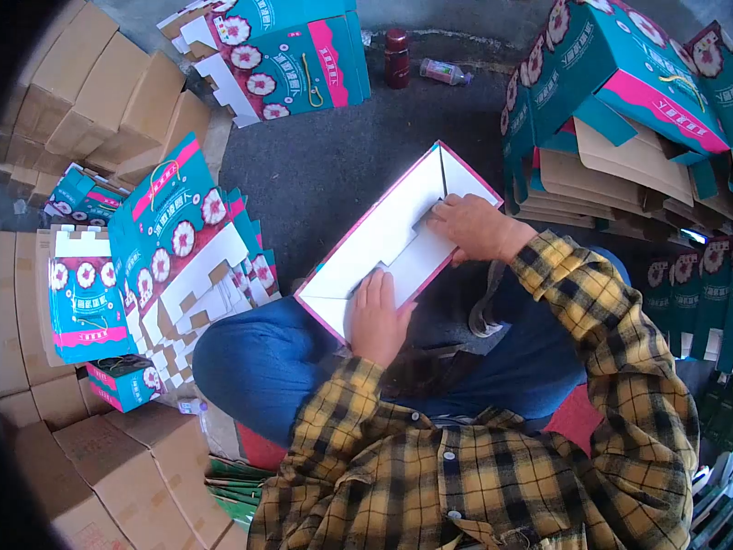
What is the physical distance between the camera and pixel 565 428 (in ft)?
2.034

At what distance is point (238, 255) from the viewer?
0.633 meters

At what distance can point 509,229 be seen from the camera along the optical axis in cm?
28.5

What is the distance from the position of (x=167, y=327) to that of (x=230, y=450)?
0.585m

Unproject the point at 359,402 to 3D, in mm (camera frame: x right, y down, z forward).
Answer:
(-13, 167, 345)

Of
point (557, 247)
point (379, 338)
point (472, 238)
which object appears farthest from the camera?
point (379, 338)

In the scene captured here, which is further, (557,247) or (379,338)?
(379,338)

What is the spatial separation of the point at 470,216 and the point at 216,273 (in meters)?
0.596

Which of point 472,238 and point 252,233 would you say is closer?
point 472,238

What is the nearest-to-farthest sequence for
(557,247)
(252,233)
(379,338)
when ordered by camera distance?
(557,247) < (379,338) < (252,233)

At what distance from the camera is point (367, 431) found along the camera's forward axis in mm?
379

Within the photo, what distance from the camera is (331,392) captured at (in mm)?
356

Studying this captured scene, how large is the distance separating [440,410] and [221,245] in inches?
23.26

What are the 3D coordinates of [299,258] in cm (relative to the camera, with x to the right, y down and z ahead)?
(-19.5, -4.8, 80.3)

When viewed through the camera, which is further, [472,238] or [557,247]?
[472,238]

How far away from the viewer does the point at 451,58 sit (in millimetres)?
708

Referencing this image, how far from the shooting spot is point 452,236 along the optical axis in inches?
13.70

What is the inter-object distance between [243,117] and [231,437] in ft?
3.830

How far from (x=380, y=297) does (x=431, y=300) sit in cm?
36.7

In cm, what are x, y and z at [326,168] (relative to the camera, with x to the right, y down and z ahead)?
(-12.6, -31.5, 80.0)

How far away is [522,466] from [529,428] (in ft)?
0.674

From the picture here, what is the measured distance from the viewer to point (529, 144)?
0.470 meters

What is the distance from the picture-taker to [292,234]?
0.804m
